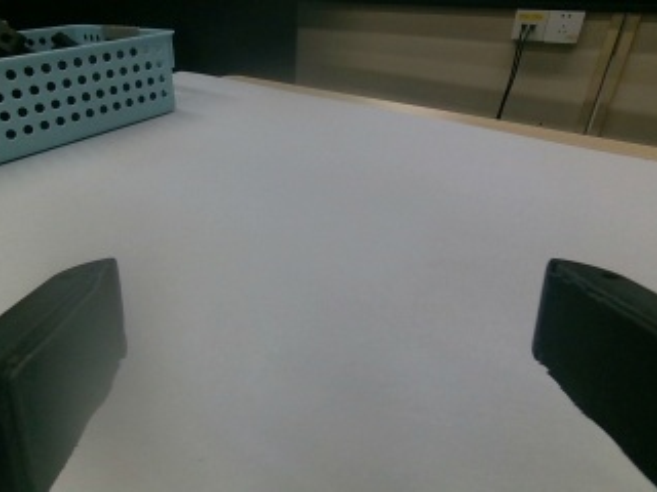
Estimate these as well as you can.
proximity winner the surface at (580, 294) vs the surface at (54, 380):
the surface at (54, 380)
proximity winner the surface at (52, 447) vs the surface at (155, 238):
the surface at (52, 447)
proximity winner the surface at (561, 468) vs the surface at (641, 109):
the surface at (561, 468)
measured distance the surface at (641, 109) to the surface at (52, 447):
153.8 cm
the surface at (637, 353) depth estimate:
7.4 cm
